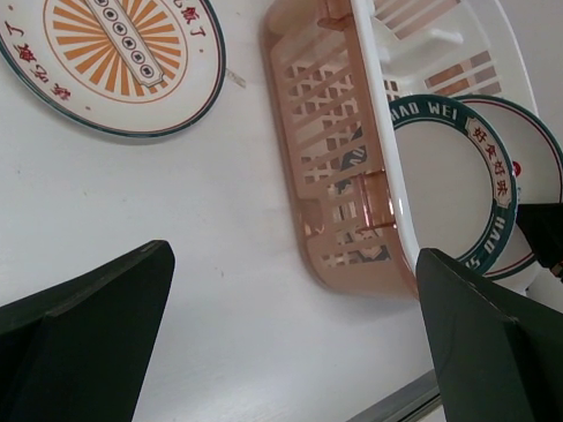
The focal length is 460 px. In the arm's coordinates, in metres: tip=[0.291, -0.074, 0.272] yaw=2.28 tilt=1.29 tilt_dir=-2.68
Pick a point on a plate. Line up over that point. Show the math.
Plate: at (98, 19)
Where the gripper would land: (78, 303)
Error right in the image: about -0.025 m (as if seen from straight overhead; perspective puts the point's pixel right of the landing spot)
Error up in the image: about 0.239 m
Image right, in the arm's axes = (cos(yaw), sin(yaw)) = (cos(2.28), sin(2.28)) = (-0.651, 0.759)
Image up, in the arm's axes = (-sin(yaw), cos(yaw)) = (-0.759, -0.651)
Move = error right * image right + error up * image up = -0.025 * (-0.651, 0.759) + 0.239 * (-0.759, -0.651) = (-0.165, -0.175) m
Target = tip + move = (0.291, -0.074) + (-0.165, -0.175) = (0.126, -0.249) m
Length of the move = sqrt((-0.165)^2 + (-0.175)^2) = 0.241 m
Already lined up (within 0.02 m)? 0.241 >= 0.02, so no
